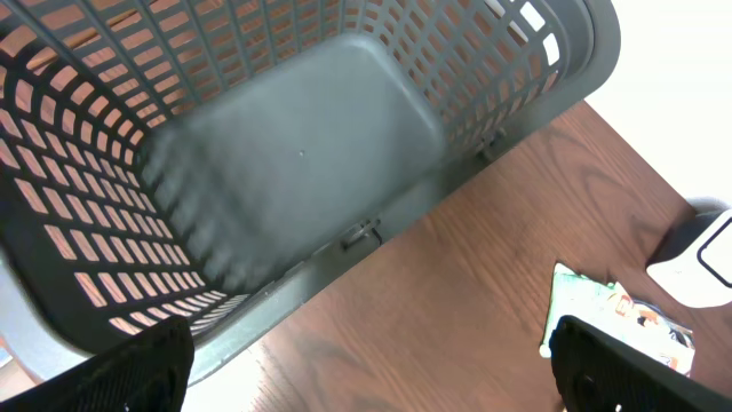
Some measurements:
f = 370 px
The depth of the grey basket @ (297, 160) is 49.7 cm.
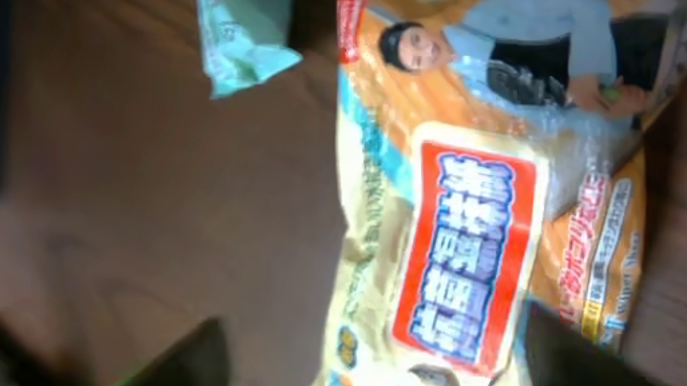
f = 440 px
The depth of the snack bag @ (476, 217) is 14.8 cm.
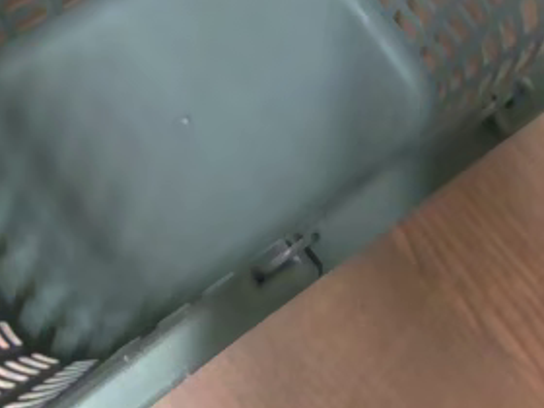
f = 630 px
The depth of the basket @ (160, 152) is 49.5 cm.
